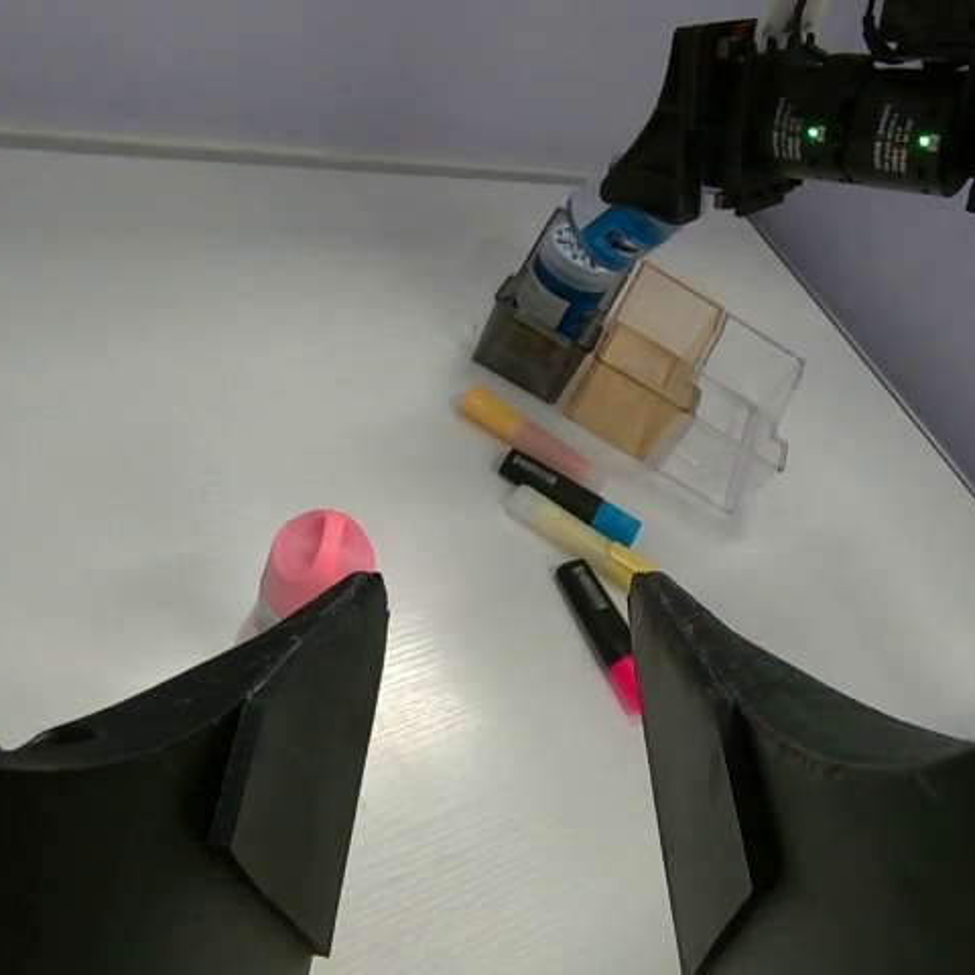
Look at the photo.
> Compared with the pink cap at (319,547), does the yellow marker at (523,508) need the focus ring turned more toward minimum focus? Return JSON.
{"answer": "no"}
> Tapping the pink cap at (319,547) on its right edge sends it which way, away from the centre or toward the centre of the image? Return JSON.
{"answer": "away from the centre"}
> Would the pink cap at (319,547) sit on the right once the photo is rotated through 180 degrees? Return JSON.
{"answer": "yes"}
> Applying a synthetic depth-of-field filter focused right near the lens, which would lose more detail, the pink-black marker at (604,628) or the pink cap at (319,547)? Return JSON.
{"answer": "the pink-black marker"}
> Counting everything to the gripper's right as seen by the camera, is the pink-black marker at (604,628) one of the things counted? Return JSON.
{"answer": "yes"}
